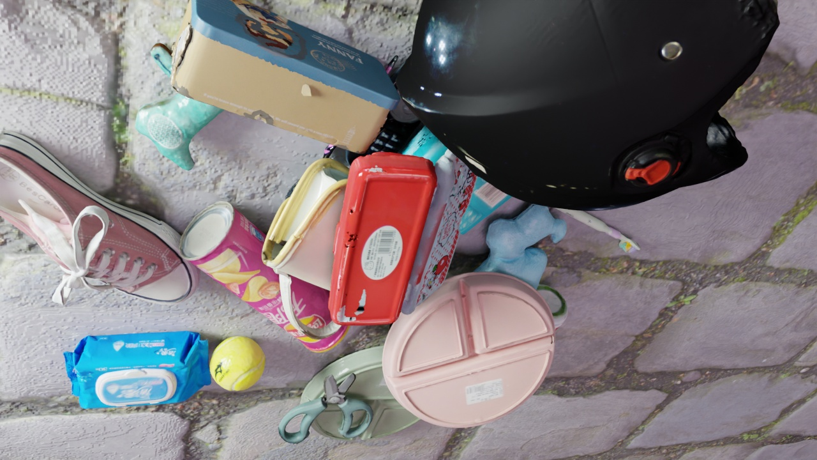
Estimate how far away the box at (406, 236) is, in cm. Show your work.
Opposite edges: (416, 156), (377, 324)
Physical size across the view ≈ 16.6 cm
Size in the image = √((416 - 377)² + (324 - 156)²) = 172 px
Focal length ≈ 590 px
Depth = focal length × physical size / size in the image = 590 × 16.6 / 172 = 56.9 cm
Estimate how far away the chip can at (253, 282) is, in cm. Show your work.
Opposite edges: (192, 218), (347, 331)
Physical size across the view ≈ 20.8 cm
Size in the image = √((347 - 192)² + (331 - 218)²) = 192 px
Depth = focal length × physical size / size in the image = 590 × 20.8 / 192 = 63.9 cm
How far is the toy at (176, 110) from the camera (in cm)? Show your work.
Opposite edges: (155, 44), (190, 170)
Physical size across the view ≈ 11.1 cm
Size in the image = √((190 - 155)² + (170 - 44)²) = 131 px
Depth = focal length × physical size / size in the image = 590 × 11.1 / 131 = 50.0 cm
